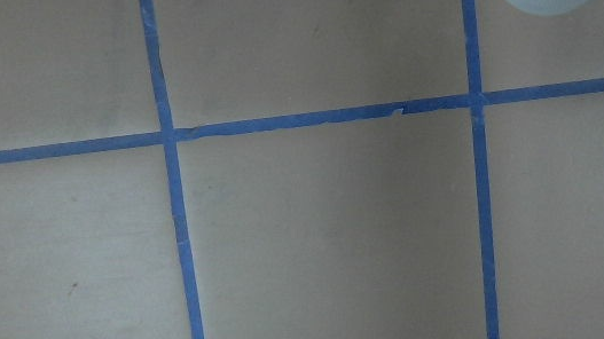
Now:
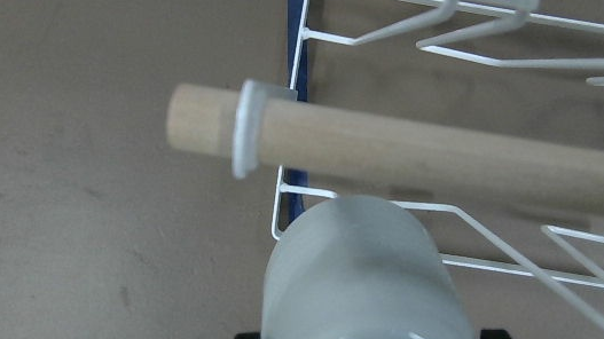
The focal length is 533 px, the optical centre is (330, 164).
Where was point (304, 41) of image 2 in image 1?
out of view
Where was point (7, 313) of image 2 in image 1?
[262, 62]
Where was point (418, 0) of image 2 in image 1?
out of view
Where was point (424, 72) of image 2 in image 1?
out of view
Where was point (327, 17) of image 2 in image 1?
out of view
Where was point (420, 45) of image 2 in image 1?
out of view
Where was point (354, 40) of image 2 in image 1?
out of view
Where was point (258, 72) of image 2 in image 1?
out of view
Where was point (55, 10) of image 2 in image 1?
out of view
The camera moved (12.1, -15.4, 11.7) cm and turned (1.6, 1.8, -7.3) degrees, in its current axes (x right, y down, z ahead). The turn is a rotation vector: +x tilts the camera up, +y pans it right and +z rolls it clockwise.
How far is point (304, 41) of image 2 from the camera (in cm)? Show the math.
Same point in image 1: out of view, so can't triangulate
Depth by eye: about 27.0 cm
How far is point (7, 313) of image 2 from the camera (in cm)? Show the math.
Same point in image 1: (262, 62)
Lens distortion: small
Without the rotation = (262, 62) rotated by (-1.6, -1.8, 7.3) degrees = (258, 68)
Disparity in x = 258 - 7 = 251 px
Pixels from centre = 258 - 330 = -72 px
Depth = (focal length * move right - pixels from centre * move ahead) / disparity = (533 * 12.1 - (-72) * 11.7) / 251 = (6449.3 - (-842.4)) / 251 = 7291.7 / 251 = 29.1 cm
